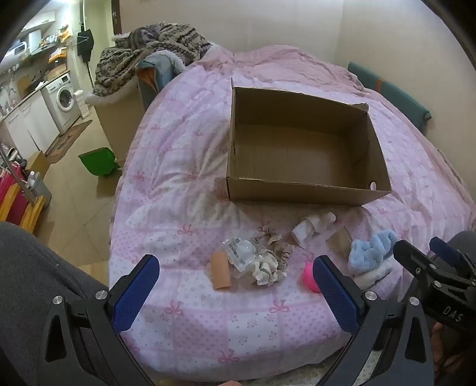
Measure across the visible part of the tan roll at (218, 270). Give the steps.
Actual size: about 2.5 cm
Edges: (210, 272), (229, 269)
Size in pixels = sqrt((229 - 210)^2 + (272 - 269)^2) = 19 px
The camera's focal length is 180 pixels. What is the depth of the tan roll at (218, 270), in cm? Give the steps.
Depth = focal length * actual size / size in pixels = 180 * 2.5 / 19 = 23.7 cm
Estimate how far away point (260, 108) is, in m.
0.321
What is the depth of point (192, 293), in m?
0.208
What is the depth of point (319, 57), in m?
1.265
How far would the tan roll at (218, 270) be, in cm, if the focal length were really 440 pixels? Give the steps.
Depth = focal length * actual size / size in pixels = 440 * 2.5 / 19 = 57.9 cm
